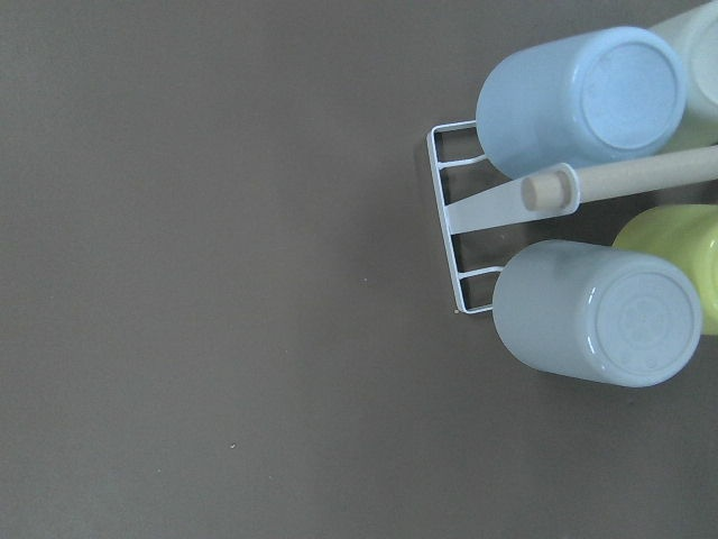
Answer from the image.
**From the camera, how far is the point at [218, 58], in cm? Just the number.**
35.6

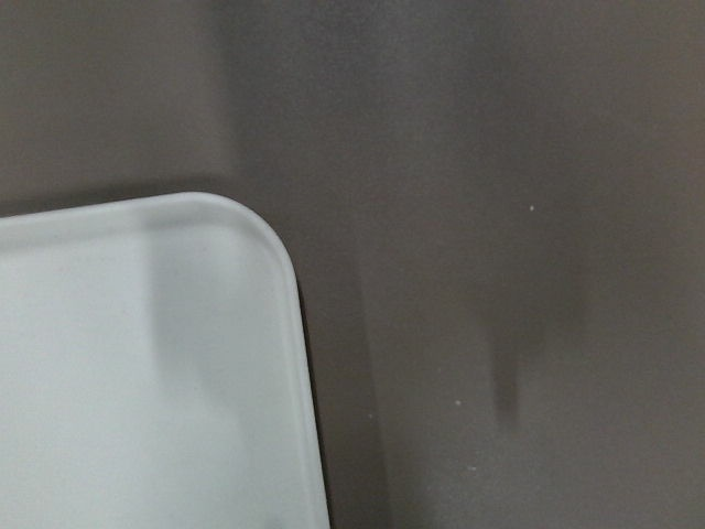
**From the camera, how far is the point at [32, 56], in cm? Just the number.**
18.6

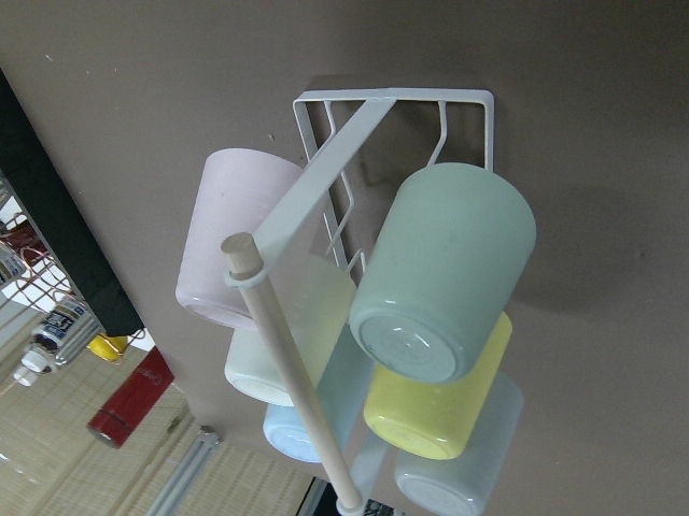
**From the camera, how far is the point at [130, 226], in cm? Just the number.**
55.8

